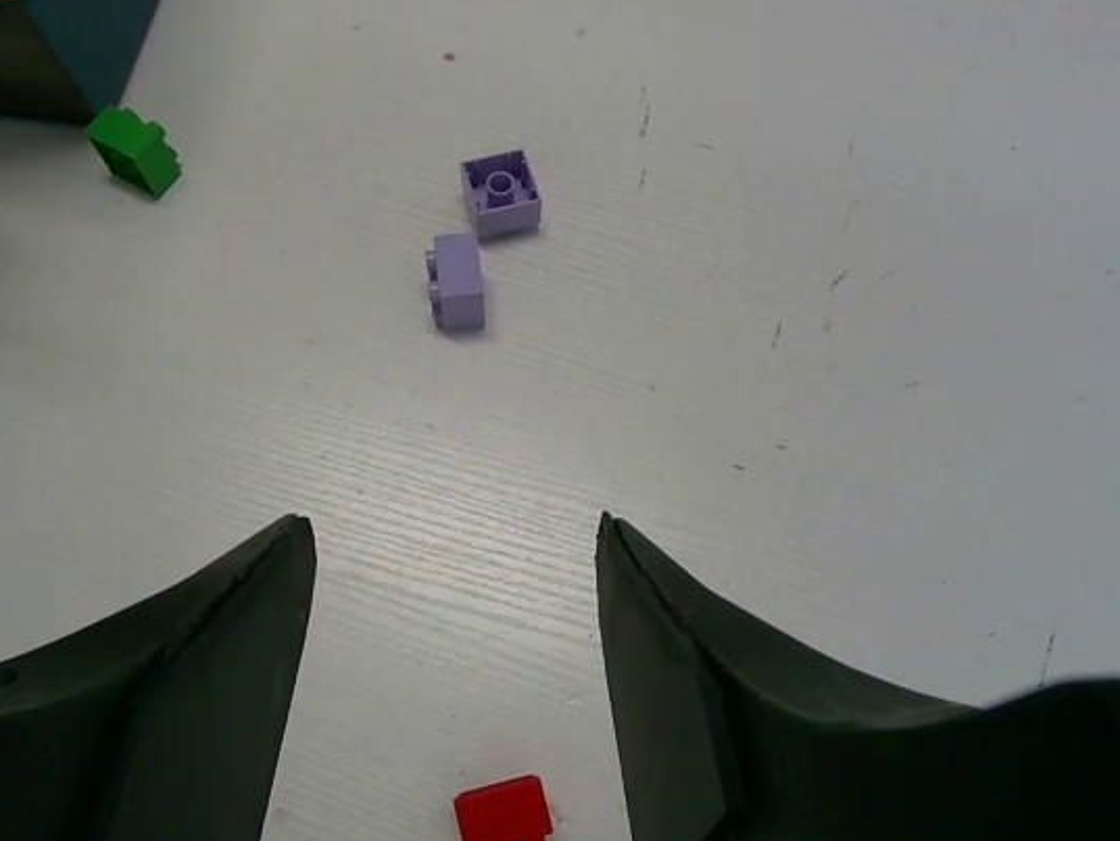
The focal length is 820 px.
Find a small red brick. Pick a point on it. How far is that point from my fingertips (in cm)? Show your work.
Where the fingertips would meet: pixel (453, 537), depth ~ 14.9 cm
Small red brick: pixel (503, 819), depth ~ 28.2 cm
Forward = object depth - fingertip depth = 28.2 - 14.9 = 13.3 cm
Right of the fingertips ~ 1.2 cm
Down from the fingertips ~ 11.3 cm
Straight-line distance = sqrt(forward**2 + right**2 + down**2) = sqrt(13.3**2 + 1.2**2 + 11.3**2) = 17.5 cm
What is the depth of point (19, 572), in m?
0.34
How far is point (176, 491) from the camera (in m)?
0.36
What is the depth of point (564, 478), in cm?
35.6
